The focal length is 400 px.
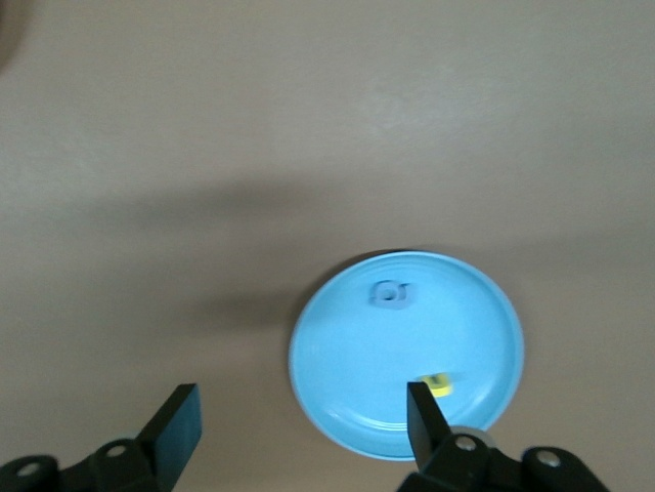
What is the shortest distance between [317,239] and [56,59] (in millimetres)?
252

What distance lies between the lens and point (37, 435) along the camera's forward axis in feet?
1.26

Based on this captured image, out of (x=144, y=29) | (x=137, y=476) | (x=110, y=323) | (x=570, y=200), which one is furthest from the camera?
(x=110, y=323)

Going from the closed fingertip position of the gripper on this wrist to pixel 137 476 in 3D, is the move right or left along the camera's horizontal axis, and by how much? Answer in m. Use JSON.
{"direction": "left", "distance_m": 0.035}

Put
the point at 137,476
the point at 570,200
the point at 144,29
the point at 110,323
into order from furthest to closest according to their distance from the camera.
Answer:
the point at 110,323, the point at 570,200, the point at 144,29, the point at 137,476

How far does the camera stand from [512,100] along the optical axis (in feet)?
1.03

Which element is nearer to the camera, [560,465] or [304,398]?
[560,465]

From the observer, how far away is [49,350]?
0.36m

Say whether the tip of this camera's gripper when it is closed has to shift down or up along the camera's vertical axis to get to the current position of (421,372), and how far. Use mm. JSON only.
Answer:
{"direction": "down", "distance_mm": 56}

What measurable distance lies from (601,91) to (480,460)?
0.33m

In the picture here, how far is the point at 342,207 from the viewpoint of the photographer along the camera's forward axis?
0.34m

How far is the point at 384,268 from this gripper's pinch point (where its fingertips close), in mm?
189

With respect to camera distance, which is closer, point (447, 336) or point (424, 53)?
point (424, 53)

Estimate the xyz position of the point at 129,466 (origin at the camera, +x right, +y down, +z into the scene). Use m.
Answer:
(-0.051, 0.055, 0.099)

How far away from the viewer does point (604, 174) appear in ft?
1.07

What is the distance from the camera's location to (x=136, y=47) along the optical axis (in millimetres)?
308

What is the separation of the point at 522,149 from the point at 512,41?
8.3cm

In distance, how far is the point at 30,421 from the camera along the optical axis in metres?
0.38

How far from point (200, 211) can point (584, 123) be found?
0.33m

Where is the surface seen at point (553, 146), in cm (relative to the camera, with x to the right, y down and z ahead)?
(18.3, -8.3, 32.2)

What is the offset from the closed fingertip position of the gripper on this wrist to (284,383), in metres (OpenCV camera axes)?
(-0.032, 0.068, 0.208)

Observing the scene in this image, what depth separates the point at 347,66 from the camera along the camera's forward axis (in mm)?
310

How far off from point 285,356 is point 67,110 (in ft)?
0.91

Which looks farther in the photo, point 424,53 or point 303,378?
point 303,378

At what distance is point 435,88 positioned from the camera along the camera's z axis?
313 millimetres

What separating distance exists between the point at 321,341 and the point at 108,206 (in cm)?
21.8

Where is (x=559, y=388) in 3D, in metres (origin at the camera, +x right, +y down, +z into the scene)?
(0.217, 0.134, 0.371)
